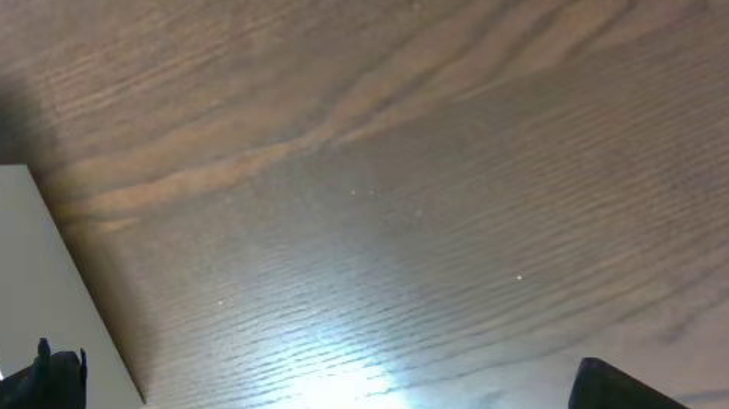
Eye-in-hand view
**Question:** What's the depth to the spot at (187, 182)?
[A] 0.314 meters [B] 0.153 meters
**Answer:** A

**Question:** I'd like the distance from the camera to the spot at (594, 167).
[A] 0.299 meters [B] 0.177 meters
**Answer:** A

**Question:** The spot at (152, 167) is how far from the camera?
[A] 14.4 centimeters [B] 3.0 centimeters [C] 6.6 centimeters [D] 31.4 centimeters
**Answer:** D

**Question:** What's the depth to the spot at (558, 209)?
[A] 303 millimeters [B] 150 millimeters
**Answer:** A

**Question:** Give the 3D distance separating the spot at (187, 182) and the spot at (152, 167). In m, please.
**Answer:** 0.026 meters

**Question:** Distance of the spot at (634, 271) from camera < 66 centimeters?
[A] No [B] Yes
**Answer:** B

